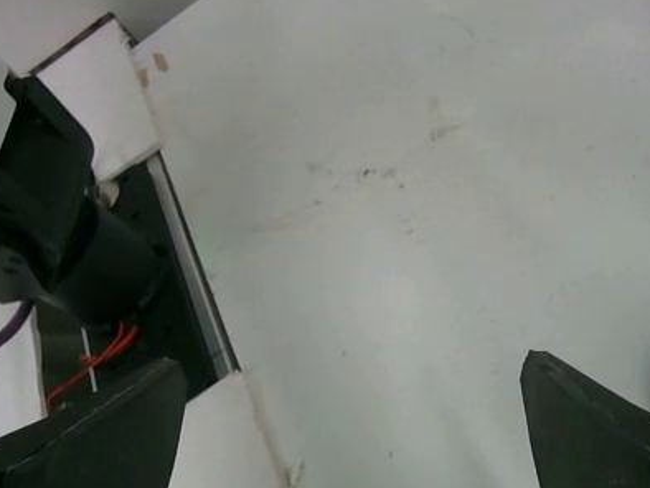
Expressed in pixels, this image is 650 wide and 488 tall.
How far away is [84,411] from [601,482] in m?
0.084

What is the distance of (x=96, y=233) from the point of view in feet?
1.184

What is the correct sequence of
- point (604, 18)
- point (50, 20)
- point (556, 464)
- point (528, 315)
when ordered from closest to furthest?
point (556, 464) → point (528, 315) → point (604, 18) → point (50, 20)

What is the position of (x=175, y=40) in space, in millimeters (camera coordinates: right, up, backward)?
(-121, 166, -551)

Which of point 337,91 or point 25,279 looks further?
point 337,91

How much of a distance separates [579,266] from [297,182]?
0.591ft

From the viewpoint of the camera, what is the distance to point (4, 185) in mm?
293

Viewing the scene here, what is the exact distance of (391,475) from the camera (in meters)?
0.283

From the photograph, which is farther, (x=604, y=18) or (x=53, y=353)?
(x=53, y=353)

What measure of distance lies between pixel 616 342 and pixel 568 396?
0.178m

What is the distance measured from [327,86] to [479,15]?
0.106m

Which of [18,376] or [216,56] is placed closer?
[18,376]

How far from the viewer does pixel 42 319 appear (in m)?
0.446

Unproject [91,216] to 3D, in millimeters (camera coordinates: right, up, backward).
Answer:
(-125, 14, -361)

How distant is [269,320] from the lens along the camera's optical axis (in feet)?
1.175

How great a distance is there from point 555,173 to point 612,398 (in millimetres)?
234

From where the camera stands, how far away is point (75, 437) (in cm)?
9.8

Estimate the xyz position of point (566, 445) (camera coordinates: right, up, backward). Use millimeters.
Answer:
(43, -36, -111)

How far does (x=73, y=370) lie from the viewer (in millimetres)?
408

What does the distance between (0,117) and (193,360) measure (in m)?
0.152

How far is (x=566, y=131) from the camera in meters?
0.332

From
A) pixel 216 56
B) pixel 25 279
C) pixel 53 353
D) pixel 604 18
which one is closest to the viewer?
pixel 25 279

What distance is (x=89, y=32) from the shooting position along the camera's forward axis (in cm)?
61.0
